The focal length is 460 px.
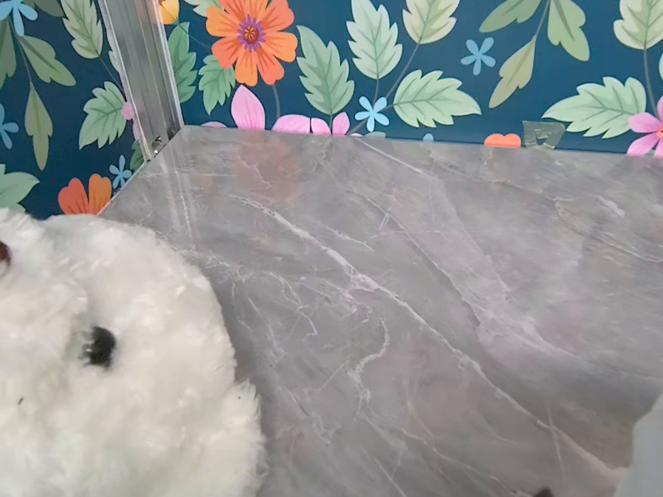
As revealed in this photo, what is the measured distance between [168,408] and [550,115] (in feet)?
1.366

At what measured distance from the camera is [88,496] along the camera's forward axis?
12.5cm

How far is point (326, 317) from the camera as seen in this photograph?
262mm

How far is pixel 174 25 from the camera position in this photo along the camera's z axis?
450 millimetres

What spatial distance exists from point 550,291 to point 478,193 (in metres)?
0.111

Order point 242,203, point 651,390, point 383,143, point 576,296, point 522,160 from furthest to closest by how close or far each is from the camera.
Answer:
point 383,143 → point 522,160 → point 242,203 → point 576,296 → point 651,390

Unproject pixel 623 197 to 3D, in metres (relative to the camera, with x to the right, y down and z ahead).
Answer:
(0.220, -0.036, 0.352)

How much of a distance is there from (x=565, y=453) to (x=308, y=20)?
0.381 m

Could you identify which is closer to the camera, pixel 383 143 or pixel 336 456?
pixel 336 456

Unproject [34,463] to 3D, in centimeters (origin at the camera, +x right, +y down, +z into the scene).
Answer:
(-8.2, 5.5, 12.1)

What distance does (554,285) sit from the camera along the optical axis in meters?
0.278

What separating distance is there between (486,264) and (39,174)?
33.9 cm

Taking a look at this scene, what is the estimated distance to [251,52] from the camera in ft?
1.479

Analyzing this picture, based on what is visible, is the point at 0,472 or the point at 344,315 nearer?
the point at 0,472

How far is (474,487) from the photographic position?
18.7 cm

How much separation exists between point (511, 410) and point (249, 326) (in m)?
0.142

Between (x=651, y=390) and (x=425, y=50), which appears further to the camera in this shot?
(x=425, y=50)

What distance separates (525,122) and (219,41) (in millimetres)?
302

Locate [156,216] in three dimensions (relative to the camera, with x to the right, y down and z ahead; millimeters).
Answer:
(-135, -23, 349)

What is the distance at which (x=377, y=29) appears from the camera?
420 millimetres

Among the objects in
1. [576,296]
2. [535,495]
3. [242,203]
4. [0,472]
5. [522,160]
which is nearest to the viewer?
[0,472]

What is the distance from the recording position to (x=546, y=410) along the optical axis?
0.214 meters

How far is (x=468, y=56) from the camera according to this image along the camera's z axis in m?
0.418
